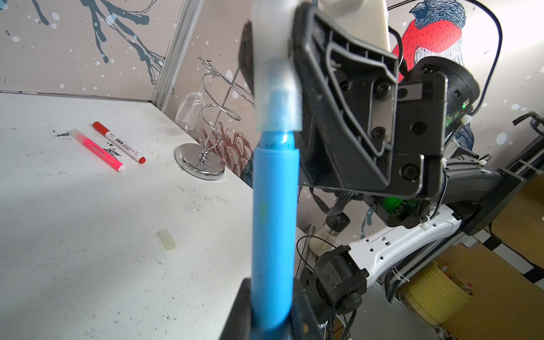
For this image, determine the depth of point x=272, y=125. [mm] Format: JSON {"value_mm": 62}
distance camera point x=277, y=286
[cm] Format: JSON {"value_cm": 6.8}
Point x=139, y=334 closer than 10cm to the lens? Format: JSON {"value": false}
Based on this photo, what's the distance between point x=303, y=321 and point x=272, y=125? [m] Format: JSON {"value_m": 0.058}
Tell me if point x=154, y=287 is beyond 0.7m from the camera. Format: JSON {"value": false}
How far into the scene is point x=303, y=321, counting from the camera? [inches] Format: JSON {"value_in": 2.5}
